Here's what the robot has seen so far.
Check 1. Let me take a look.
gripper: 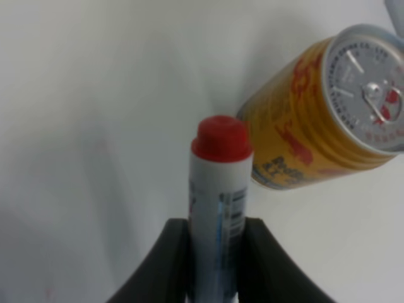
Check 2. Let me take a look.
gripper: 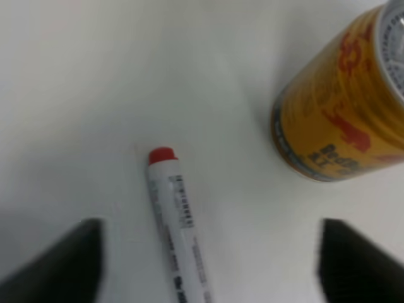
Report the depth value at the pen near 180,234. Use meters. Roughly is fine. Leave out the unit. 0.18
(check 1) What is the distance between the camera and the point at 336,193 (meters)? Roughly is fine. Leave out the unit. 0.25
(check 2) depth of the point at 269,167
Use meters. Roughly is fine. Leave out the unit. 0.20
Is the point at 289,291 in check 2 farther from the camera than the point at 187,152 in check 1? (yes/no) No
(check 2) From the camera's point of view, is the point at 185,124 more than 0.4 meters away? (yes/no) No
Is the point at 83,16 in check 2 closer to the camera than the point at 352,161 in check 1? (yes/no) No
